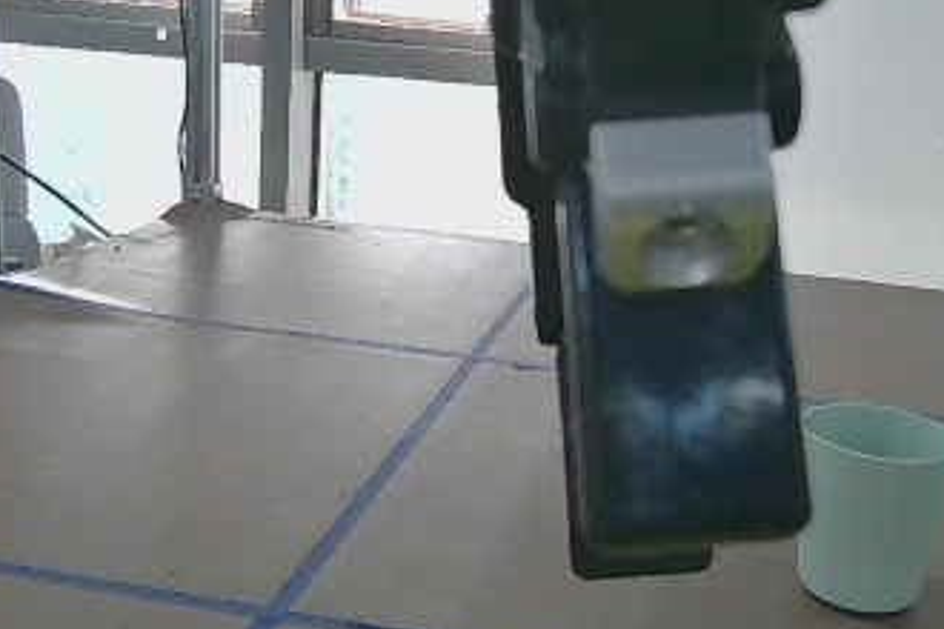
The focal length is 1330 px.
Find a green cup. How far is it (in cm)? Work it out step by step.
Pixel: (876, 461)
Opposite edges: (875, 614), (885, 408)
Size in pixels = √((885 - 875)² + (614 - 408)²) = 206 px
True size ≈ 10.1 cm
Depth = focal length · true size / size in pixels = 1330 · 10.1 / 206 = 65.2 cm
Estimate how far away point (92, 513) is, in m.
0.679
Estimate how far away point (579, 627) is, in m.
0.603
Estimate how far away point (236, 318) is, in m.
1.025
